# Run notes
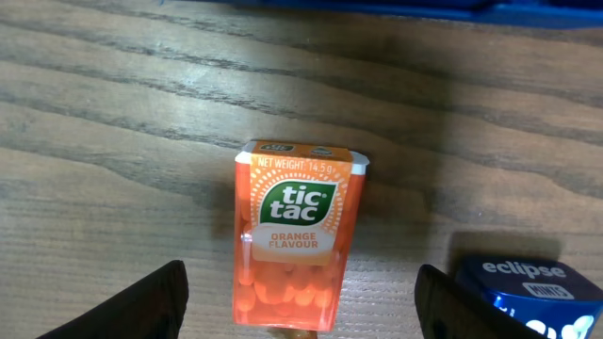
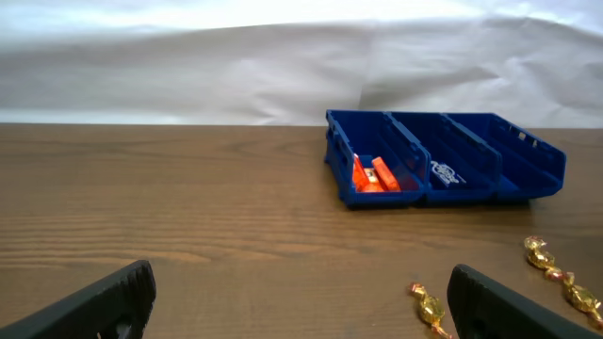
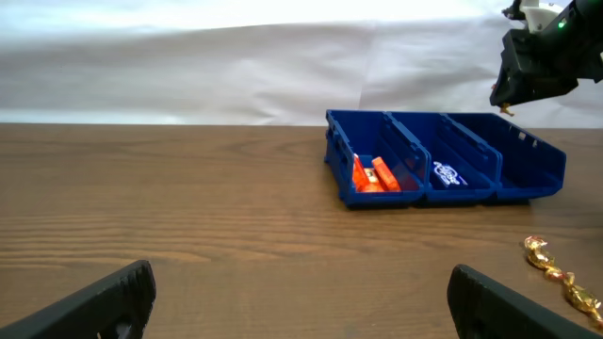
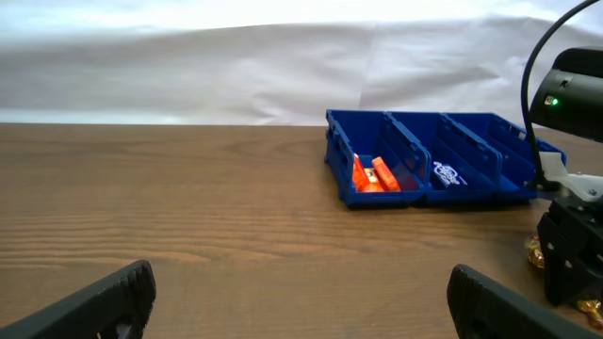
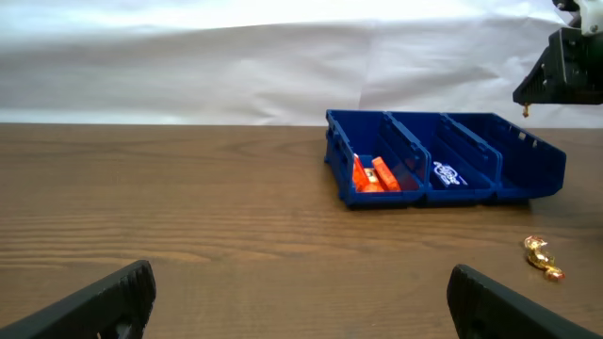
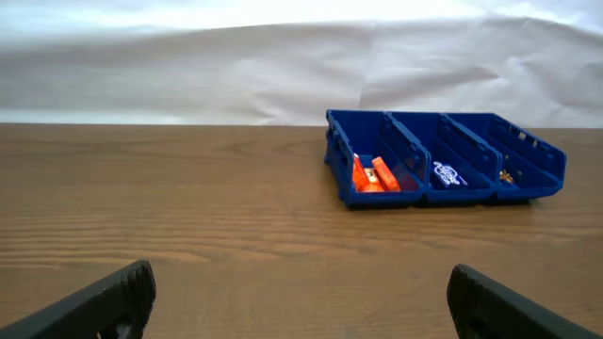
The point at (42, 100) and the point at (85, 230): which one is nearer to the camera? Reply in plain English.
Between the point at (42, 100) and the point at (85, 230), the one closer to the camera is the point at (85, 230).
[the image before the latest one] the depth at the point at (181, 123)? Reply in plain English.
The depth of the point at (181, 123) is 60.8 cm.
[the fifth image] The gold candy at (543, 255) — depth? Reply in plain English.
The range from the camera to the gold candy at (543, 255) is 33.5 cm.
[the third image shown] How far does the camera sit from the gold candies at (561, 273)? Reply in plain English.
The picture puts the gold candies at (561, 273) at a depth of 31.9 cm.
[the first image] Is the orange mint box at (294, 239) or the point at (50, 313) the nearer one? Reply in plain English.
The orange mint box at (294, 239) and the point at (50, 313) differ in depth, and the closer of them is the orange mint box at (294, 239).
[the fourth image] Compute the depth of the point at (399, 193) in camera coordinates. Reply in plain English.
Along the camera's viewing axis, the point at (399, 193) is 38.8 cm out.
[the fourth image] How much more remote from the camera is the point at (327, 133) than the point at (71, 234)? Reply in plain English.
The offset in depth of the point at (327, 133) relative to the point at (71, 234) is 14.5 cm.
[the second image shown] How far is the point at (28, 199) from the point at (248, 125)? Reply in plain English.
From the point at (28, 199) to the point at (248, 125) it is 36.4 cm.
